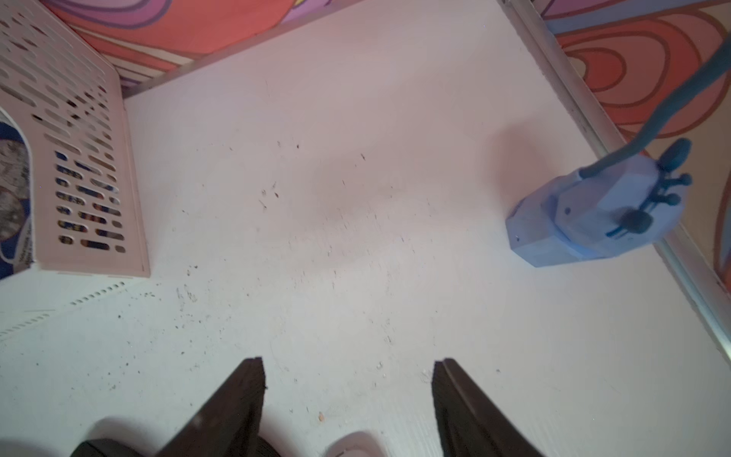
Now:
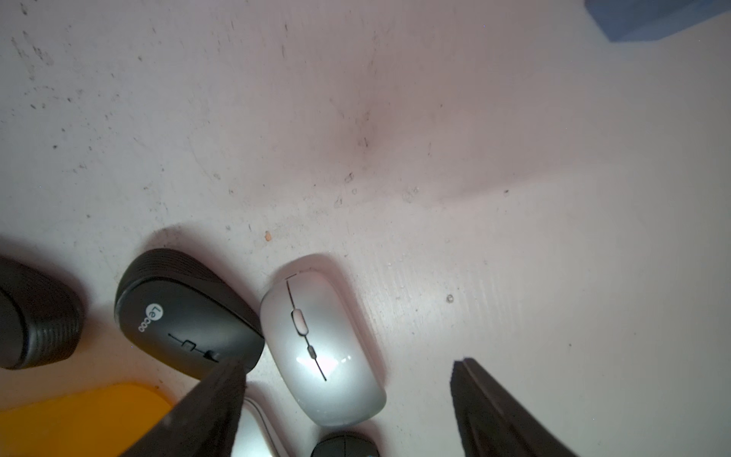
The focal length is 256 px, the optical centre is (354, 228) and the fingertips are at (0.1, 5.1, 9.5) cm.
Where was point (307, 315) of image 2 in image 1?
out of view
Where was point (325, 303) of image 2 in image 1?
out of view
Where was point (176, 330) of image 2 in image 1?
out of view
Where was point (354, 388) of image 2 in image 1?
out of view
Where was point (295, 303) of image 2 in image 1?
out of view
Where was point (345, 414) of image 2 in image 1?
out of view
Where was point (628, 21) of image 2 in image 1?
[535, 256]
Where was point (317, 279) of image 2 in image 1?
[361, 454]
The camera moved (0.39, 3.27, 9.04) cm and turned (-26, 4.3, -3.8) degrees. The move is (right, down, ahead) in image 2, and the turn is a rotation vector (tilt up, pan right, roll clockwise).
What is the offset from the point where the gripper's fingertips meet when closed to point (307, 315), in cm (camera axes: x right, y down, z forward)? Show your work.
Match in image 1: out of view, so can't triangulate
Depth ≈ 16.3 cm
Right of the camera ≈ -3.0 cm
Down from the camera ≈ 5.2 cm
From the fingertips = (right, down, depth) - fingertips = (-3.0, 5.2, 16.3) - (0.1, 5.1, 9.5) = (-3.1, 0.1, 6.8) cm
Between the fingers? no
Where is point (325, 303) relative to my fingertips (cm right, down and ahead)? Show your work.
Match in image 1: out of view, so can't triangulate
Depth ≈ 16.4 cm
Right of the camera ≈ -1.9 cm
Down from the camera ≈ 4.5 cm
From the fingertips = (right, down, depth) - fingertips = (-1.9, 4.5, 16.4) - (0.1, 5.1, 9.5) = (-2.0, -0.6, 6.9) cm
Between the fingers? no
